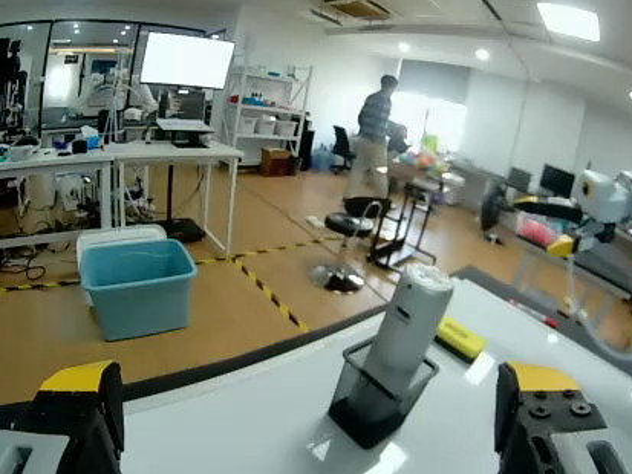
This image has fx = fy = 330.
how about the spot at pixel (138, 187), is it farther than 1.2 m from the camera Yes
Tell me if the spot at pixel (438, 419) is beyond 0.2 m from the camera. Yes
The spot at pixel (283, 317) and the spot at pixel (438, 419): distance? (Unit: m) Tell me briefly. My estimate is 1.46 m.
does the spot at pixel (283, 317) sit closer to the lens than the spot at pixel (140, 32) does Yes
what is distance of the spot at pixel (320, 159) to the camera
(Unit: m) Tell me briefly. Roughly 5.43 m.
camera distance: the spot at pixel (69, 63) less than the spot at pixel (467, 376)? No
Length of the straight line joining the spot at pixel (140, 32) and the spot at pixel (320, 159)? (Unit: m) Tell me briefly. roughly 3.92 m
